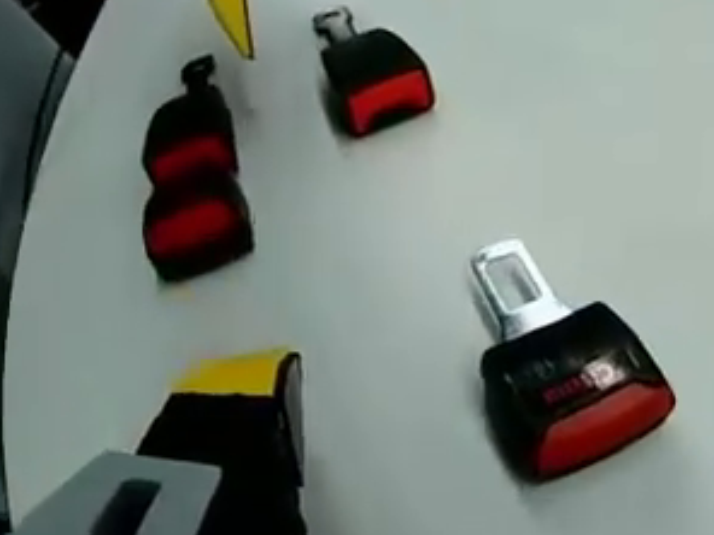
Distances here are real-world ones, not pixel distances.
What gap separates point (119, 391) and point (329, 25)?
0.282 meters

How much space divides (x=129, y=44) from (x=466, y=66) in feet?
1.151

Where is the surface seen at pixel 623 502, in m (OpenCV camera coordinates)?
(0.075, 0.080, 0.135)

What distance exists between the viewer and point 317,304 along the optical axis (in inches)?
8.37

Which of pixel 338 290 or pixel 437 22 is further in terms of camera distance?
pixel 437 22

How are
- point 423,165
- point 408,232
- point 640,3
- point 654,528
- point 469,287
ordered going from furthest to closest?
point 640,3
point 423,165
point 408,232
point 469,287
point 654,528

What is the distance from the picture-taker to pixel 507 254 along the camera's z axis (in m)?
0.196

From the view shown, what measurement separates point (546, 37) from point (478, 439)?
248 millimetres

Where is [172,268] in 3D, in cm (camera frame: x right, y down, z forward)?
(-8.6, 0.5, 22.8)

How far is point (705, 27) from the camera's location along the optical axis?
9.83 inches

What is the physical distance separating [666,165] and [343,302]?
0.158m

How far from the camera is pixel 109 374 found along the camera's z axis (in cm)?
21.9

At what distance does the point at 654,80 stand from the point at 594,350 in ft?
0.604

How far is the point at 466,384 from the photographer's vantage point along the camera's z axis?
0.576 ft

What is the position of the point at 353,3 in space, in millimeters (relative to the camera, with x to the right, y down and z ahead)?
(-11, -205, 368)

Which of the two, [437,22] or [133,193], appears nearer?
[133,193]

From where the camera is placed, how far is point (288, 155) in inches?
10.75

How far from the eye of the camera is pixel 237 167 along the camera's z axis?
0.273 meters

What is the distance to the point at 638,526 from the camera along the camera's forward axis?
0.423ft

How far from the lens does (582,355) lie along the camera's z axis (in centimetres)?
14.0

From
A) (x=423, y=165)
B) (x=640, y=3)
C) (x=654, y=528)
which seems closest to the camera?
(x=654, y=528)

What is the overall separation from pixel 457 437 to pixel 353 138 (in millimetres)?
166

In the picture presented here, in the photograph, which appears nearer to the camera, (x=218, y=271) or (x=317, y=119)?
(x=218, y=271)
